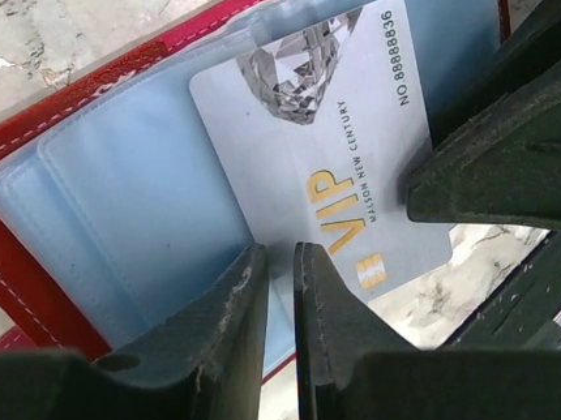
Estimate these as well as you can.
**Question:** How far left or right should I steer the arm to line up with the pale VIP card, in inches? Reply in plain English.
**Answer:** Just about 0.3 inches to the right.

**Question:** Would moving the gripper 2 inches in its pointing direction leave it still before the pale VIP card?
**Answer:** No.

